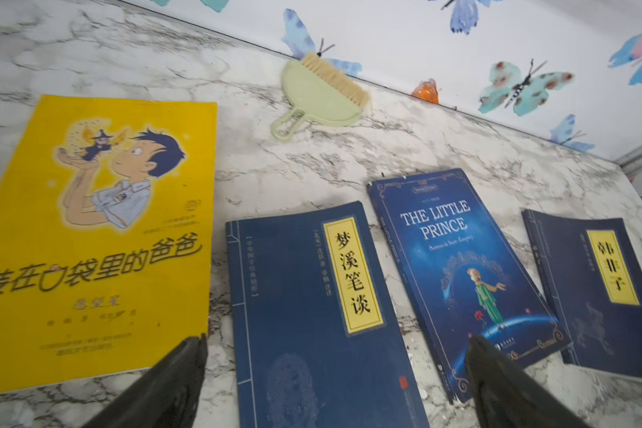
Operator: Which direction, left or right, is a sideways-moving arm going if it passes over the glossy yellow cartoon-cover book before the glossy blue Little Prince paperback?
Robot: Right
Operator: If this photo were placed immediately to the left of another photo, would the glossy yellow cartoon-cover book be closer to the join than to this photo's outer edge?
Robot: No
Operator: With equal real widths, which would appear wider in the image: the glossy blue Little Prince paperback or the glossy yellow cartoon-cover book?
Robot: The glossy yellow cartoon-cover book
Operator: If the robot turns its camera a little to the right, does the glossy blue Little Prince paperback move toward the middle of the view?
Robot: Yes
